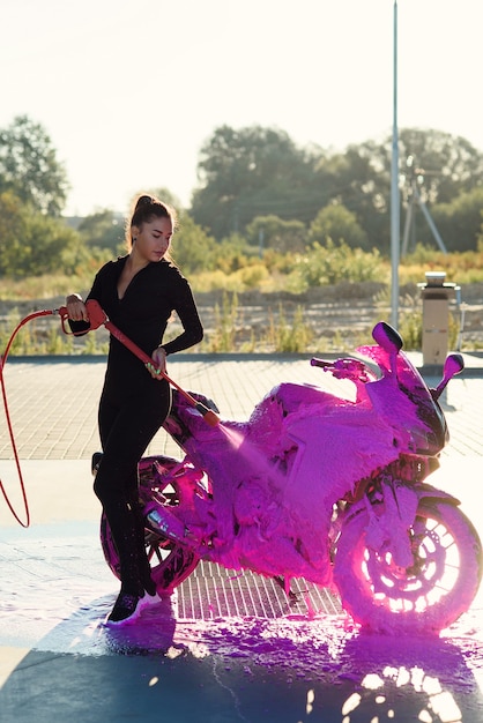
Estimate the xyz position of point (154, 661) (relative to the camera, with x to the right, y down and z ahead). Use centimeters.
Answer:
(-32, 111, 465)

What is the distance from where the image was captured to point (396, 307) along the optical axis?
76.6ft

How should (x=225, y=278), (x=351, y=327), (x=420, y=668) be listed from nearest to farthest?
(x=420, y=668) → (x=351, y=327) → (x=225, y=278)

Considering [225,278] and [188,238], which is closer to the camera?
[225,278]

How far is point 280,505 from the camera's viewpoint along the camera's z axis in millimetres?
4945

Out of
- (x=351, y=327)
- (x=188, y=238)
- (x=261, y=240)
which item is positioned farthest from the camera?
(x=261, y=240)

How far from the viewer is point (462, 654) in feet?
15.4

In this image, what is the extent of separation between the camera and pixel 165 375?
5.02 metres

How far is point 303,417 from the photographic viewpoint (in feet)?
16.4

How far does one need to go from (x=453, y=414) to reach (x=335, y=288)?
25.5m

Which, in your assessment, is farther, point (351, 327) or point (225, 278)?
point (225, 278)

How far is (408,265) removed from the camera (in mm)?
50688

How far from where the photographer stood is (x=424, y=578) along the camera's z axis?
4.77 metres

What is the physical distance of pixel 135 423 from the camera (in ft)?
16.5

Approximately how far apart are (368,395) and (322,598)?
1.07m

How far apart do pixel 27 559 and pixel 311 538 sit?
1.97 metres

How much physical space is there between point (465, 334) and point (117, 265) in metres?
21.0

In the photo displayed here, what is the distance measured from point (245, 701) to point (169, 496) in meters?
1.32

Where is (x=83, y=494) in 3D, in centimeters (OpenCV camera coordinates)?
(-101, 86, 803)

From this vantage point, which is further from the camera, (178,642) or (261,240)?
(261,240)

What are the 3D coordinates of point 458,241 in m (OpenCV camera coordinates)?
(13.44, -7.42, 77.75)

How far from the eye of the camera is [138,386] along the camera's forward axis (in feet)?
16.6

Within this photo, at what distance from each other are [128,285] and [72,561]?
5.59 ft
